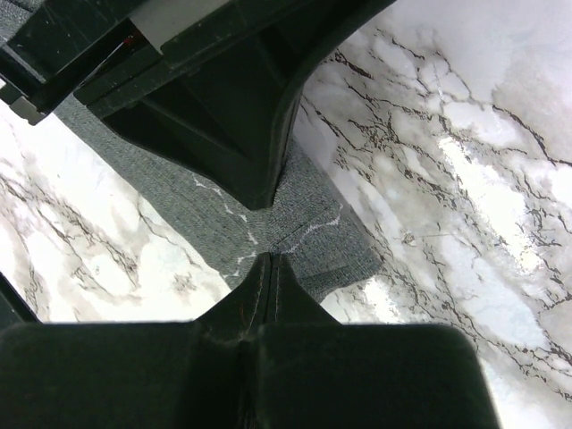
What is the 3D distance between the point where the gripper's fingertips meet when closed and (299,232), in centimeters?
1.7

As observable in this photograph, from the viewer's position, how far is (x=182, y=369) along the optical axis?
0.114 ft

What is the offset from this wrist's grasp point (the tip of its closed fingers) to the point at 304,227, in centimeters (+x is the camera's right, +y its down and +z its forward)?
(1.3, -1.5, 0.1)

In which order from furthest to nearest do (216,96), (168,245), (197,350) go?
(168,245) → (216,96) → (197,350)

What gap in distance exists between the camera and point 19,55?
3.16 inches

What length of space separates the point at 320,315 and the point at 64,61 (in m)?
0.083

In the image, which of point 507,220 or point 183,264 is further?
point 183,264

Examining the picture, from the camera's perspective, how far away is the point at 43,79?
0.084 meters

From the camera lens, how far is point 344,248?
152mm

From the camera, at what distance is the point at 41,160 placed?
233 millimetres

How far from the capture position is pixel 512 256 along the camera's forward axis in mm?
167

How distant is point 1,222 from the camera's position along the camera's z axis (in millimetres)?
261

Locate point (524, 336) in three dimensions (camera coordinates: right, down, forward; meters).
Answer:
(0.120, 0.061, 0.176)

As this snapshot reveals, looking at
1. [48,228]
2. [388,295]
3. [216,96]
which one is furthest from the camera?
[48,228]

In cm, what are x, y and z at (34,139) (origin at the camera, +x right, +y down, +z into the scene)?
(-16.8, -5.1, 23.0)

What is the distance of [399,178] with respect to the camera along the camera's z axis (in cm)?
17.2

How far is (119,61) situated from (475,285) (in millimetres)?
180

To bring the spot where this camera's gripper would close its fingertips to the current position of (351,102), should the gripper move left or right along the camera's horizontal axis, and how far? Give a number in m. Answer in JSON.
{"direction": "right", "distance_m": 0.037}

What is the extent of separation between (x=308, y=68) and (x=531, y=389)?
202 millimetres

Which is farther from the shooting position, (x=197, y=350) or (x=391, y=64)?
(x=391, y=64)

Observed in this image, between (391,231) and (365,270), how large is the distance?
24 millimetres

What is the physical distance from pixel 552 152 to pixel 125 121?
0.569 ft

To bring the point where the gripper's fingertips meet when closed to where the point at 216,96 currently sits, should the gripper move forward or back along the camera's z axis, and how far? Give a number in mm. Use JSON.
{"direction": "back", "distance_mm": 39}

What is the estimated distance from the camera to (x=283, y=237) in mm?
152

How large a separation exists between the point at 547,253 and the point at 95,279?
275 millimetres

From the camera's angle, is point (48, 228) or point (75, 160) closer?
point (75, 160)

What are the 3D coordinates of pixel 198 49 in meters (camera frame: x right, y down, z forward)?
(-0.018, -0.033, 0.070)
